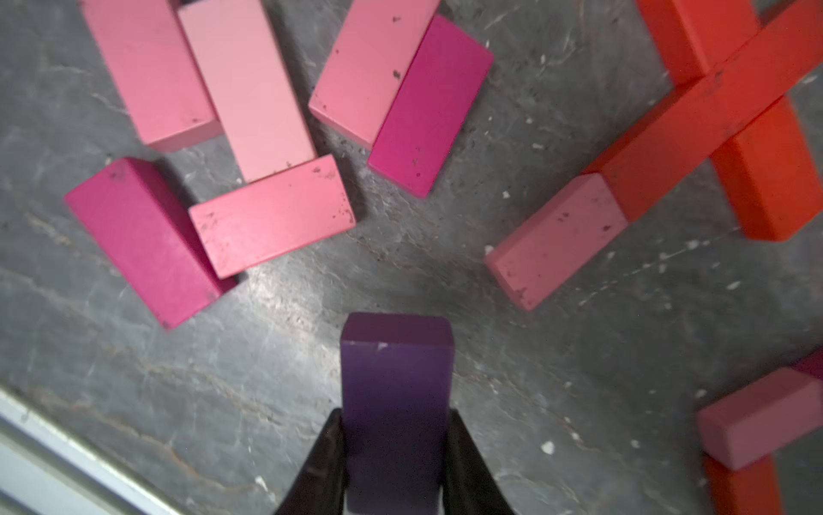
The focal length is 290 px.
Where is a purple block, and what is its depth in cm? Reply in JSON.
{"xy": [395, 349], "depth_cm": 7.5}
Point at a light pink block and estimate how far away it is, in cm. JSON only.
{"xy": [229, 33], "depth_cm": 10.6}
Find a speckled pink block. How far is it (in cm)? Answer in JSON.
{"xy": [124, 204], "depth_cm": 11.0}
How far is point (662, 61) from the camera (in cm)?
13.9
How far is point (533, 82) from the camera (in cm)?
13.4
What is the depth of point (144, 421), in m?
0.14
